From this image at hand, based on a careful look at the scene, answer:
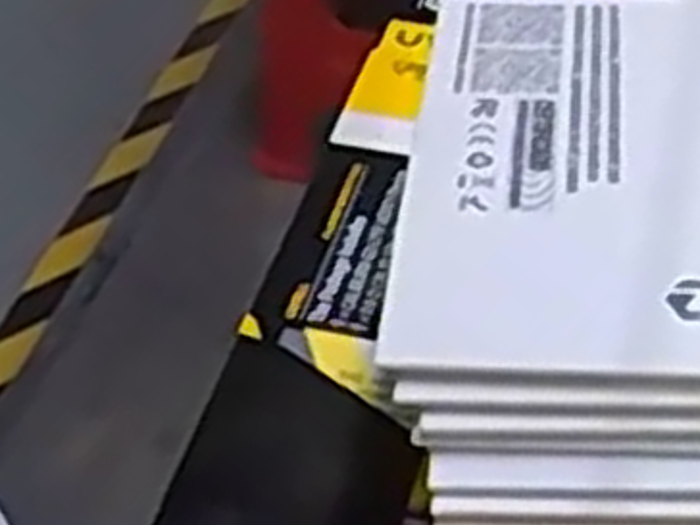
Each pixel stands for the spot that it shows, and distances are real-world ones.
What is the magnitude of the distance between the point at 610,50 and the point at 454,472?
0.104 metres

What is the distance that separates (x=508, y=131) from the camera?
272 mm

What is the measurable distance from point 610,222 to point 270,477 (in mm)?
76

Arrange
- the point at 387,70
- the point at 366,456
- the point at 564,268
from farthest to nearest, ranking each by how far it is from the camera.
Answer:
1. the point at 387,70
2. the point at 366,456
3. the point at 564,268

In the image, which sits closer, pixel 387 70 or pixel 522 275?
pixel 522 275

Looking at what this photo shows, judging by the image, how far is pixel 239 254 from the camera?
1.649m

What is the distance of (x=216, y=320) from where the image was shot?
5.356 ft

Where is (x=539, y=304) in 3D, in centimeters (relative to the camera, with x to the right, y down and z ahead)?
(2.9, 0.6, 23.1)

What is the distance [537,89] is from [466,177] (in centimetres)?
3.4

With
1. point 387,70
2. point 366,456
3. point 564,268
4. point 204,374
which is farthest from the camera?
point 204,374

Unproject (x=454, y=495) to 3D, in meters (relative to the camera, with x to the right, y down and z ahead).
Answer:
(0.015, 0.034, 0.220)

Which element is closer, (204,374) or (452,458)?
(452,458)

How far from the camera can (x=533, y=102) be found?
27.7 centimetres

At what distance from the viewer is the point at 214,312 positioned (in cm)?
163.3

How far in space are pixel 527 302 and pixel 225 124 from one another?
4.827ft

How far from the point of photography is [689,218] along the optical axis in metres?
0.248

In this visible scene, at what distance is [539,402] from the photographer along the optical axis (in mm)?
221

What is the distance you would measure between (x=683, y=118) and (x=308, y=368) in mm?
84

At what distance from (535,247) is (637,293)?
21mm

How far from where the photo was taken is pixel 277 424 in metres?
0.280

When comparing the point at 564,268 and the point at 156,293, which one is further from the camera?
the point at 156,293

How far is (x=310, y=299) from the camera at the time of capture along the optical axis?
0.996ft

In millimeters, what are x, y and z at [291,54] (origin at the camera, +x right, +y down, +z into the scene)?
(-62, -223, 1645)
